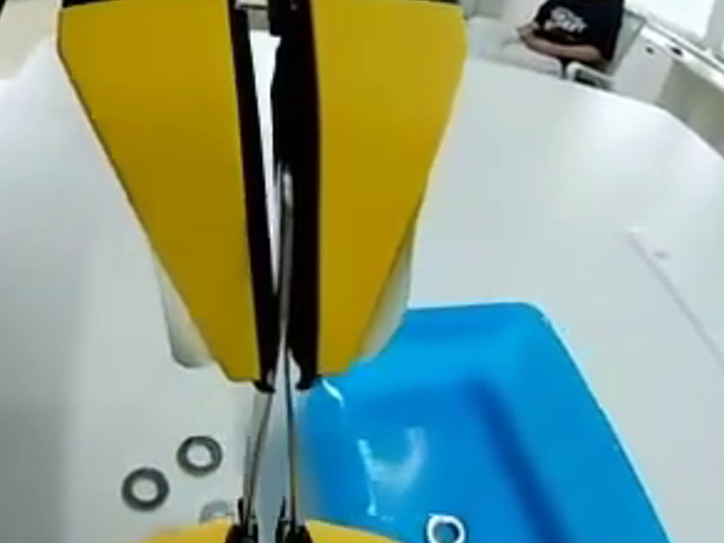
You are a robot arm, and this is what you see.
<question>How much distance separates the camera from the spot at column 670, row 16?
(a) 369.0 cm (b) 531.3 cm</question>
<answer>(a)</answer>
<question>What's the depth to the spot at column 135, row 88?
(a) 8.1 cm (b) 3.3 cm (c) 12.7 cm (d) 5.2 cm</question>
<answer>(d)</answer>
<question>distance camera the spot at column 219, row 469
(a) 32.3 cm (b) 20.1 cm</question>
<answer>(b)</answer>
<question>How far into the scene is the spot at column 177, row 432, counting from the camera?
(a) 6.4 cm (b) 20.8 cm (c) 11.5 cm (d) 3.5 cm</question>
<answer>(b)</answer>
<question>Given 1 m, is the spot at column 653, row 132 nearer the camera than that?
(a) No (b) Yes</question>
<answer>(b)</answer>
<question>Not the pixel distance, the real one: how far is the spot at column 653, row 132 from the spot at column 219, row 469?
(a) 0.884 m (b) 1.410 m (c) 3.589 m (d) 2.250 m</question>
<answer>(a)</answer>
